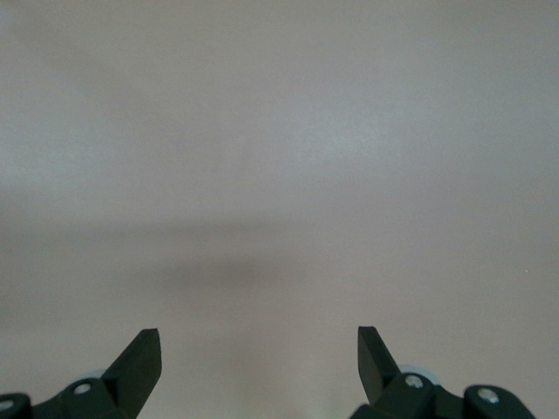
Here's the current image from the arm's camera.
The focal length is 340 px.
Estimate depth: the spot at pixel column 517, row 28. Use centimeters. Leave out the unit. 58.9
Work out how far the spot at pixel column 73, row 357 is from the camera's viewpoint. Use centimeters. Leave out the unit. 69.9
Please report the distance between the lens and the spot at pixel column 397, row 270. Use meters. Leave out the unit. 0.652
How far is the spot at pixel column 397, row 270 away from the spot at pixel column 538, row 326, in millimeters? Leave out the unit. 301
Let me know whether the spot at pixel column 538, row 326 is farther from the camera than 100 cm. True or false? False.
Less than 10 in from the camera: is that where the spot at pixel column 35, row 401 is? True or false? False.
